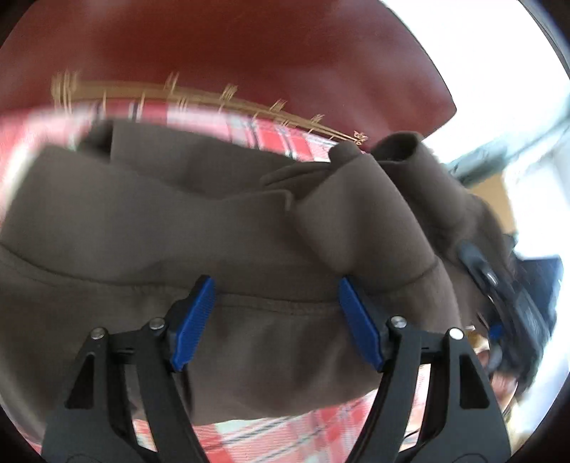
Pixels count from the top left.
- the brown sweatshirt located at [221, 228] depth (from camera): 128 mm
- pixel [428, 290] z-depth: 95 mm
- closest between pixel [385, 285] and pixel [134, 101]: Pixel [385, 285]
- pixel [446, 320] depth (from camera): 89 mm
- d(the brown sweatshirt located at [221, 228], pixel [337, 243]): 68 mm
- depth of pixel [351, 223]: 109 mm
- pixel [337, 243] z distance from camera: 113 mm
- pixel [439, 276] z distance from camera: 95 mm
